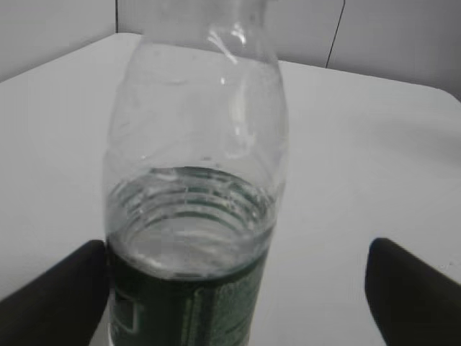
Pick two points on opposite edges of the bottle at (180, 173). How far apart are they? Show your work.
Real size: about 15.4 cm
Edge pixels: (104, 173), (284, 173)
Size in the image = 284 - 104 = 180 px
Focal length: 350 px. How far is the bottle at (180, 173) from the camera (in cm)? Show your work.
Distance from the camera = focal length * real size / size in the image = 350 * 15.4 / 180 = 29.9 cm
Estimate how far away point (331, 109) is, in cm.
46.5
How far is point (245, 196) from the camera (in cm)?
26.6
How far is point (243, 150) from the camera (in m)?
0.345
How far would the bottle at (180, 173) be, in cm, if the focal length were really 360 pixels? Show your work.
Distance from the camera = focal length * real size / size in the image = 360 * 15.4 / 180 = 30.8 cm
